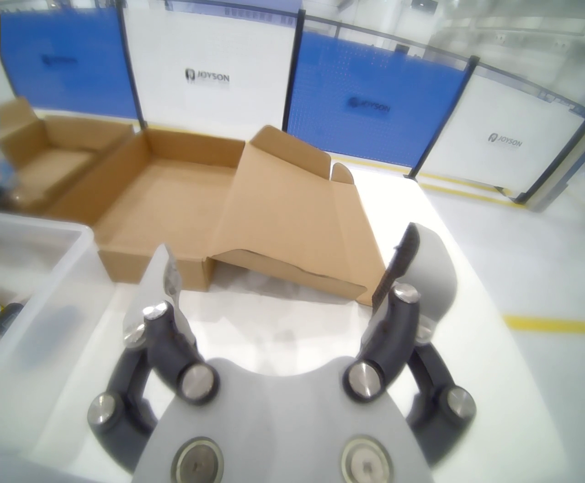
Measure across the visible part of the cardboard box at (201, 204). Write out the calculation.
True size ≈ 49.3 cm
Edges: (65, 193), (367, 219)
Apparent size = sqrt((367 - 65)^2 + (219 - 193)^2) = 303 px
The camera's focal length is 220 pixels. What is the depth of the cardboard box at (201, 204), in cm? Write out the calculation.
Distance from the camera = focal length * true size / apparent size = 220 * 49.3 / 303 = 35.8 cm
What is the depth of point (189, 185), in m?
0.438
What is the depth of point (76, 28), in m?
1.707
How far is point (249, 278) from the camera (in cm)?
31.2
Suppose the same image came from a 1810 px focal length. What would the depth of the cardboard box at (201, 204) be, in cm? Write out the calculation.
Distance from the camera = focal length * true size / apparent size = 1810 * 49.3 / 303 = 294.5 cm
